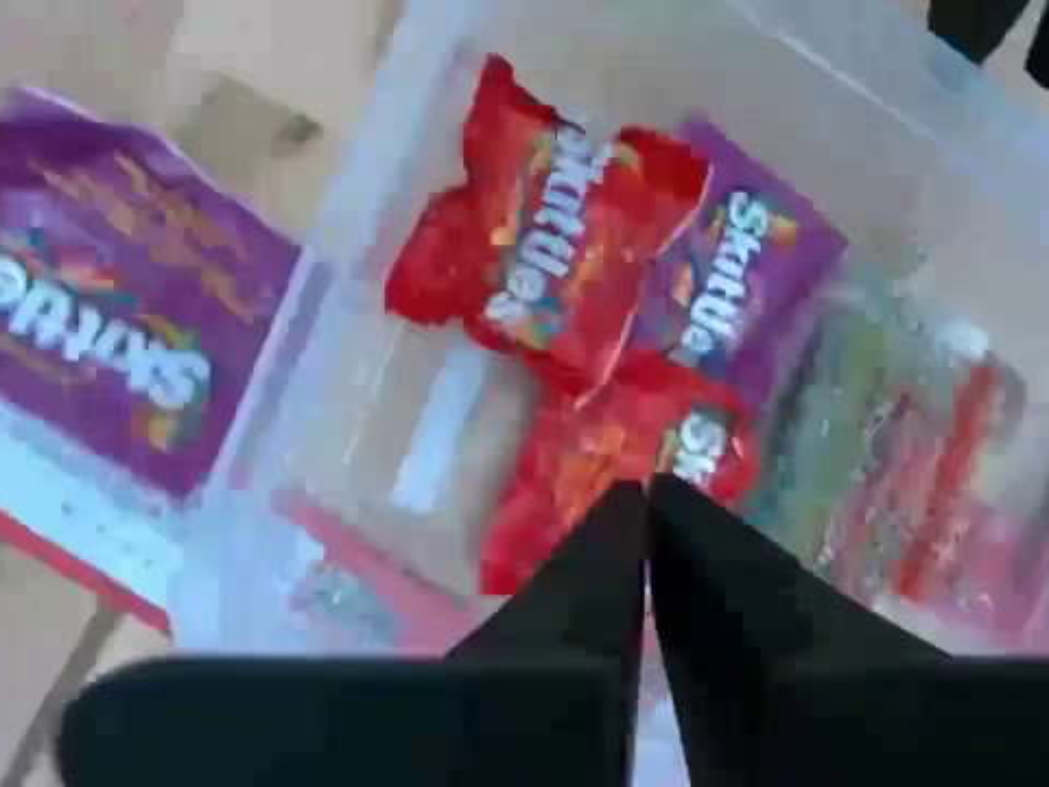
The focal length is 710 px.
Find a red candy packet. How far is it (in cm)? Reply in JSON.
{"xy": [534, 243], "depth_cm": 18.6}
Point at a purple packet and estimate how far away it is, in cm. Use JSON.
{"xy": [92, 274], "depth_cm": 16.8}
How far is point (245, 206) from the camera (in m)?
0.176
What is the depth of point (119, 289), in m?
0.170
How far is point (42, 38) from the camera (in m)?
0.161
